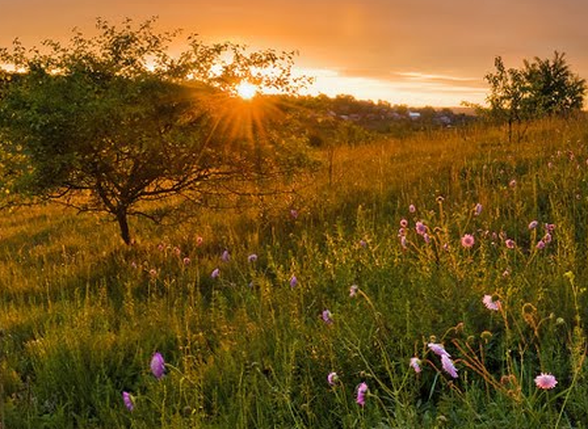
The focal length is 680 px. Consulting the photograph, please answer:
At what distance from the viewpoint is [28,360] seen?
15.3 feet

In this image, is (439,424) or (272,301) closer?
(439,424)

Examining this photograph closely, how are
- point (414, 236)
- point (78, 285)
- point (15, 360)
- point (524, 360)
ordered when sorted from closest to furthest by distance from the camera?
point (524, 360)
point (15, 360)
point (414, 236)
point (78, 285)

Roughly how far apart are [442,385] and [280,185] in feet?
20.9

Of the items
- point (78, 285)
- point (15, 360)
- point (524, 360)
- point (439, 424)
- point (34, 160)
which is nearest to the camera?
point (439, 424)

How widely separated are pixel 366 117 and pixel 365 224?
1390 inches

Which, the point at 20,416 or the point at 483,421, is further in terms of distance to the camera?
the point at 20,416

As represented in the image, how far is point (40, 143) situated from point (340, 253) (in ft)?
16.4

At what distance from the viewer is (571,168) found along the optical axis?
7.89 metres

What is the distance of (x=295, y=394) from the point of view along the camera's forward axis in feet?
11.7

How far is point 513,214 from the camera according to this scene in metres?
6.40

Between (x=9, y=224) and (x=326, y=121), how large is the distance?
10.4 meters

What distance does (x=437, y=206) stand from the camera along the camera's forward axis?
7.24 m

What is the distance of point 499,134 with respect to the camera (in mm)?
14687

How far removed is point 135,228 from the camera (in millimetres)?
10792

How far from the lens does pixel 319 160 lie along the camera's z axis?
369 inches

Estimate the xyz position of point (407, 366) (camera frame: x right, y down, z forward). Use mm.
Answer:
(567, 779, 3557)

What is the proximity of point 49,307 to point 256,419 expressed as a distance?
3.33m

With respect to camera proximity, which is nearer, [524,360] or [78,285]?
[524,360]

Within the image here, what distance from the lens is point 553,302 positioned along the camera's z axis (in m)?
3.92

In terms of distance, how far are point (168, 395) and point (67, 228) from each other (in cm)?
1024

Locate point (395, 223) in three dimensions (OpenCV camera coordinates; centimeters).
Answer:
(102, 9, 714)

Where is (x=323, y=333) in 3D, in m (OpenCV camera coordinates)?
(0.16, 0.68, 3.89)
